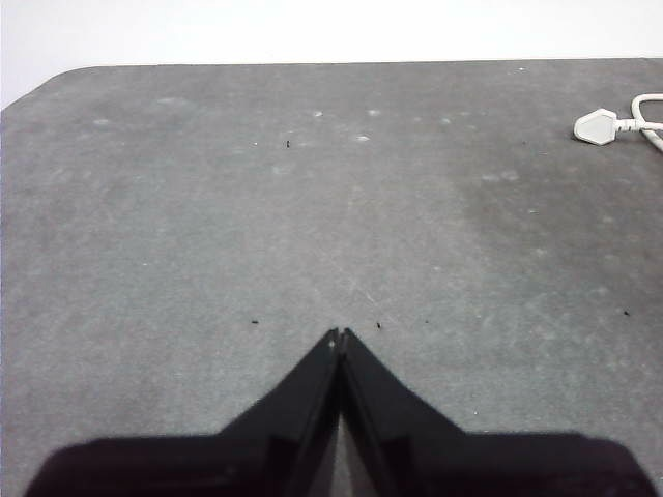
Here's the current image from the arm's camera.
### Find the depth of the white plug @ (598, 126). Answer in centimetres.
About 46.0 centimetres from the camera.

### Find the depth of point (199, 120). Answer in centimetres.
About 52.1 centimetres from the camera.

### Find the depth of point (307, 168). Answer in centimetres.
About 43.0 centimetres from the camera.

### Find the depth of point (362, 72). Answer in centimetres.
About 64.8 centimetres from the camera.

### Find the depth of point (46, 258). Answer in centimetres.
About 32.6 centimetres from the camera.

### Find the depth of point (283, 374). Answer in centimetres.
About 24.6 centimetres from the camera.

